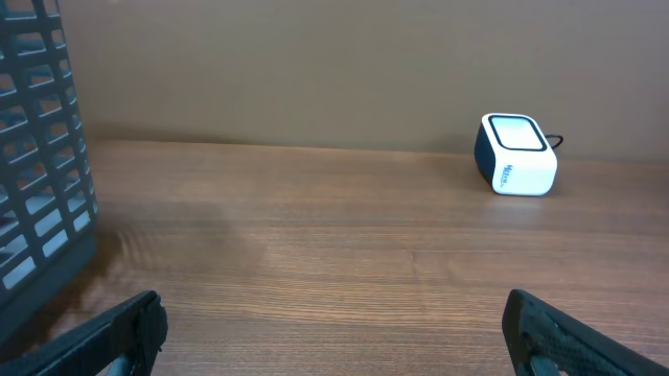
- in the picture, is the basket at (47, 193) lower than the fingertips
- no
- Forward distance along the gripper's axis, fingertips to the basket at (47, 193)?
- 7.1 inches
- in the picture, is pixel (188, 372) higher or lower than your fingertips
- lower
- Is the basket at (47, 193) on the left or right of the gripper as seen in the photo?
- left
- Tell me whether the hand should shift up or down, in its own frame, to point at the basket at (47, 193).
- down
